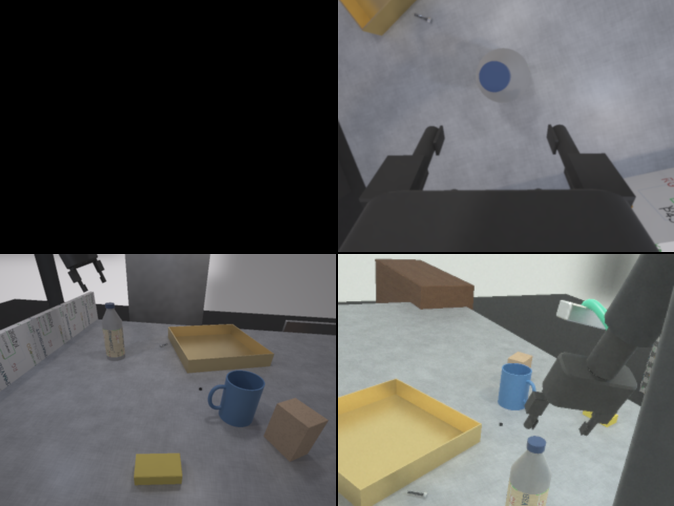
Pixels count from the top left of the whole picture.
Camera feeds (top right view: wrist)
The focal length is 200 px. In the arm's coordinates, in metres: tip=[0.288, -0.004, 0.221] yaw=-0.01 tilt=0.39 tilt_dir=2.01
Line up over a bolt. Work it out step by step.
Bolt: pixel (422, 17)
Where the gripper would land: (516, 96)
Offset right in the picture ~ -0.181 m
Offset up in the picture ~ 0.152 m
Picture right, in the arm's axes = (cos(yaw), sin(yaw)) = (cos(-0.01), sin(-0.01)) = (1.000, -0.010)
Picture up, in the arm's axes = (-sin(yaw), cos(yaw)) = (0.010, 1.000)
Move = offset right * picture right + offset up * picture up = -0.181 * (1.000, -0.010) + 0.152 * (0.010, 1.000) = (-0.179, 0.154) m
New position = tip + move = (0.288, -0.004) + (-0.179, 0.154) = (0.109, 0.150) m
Distance to move = sqrt((-0.179)**2 + 0.154**2) = 0.236 m
Already lined up (within 0.02 m)? 0.236 >= 0.02, so no
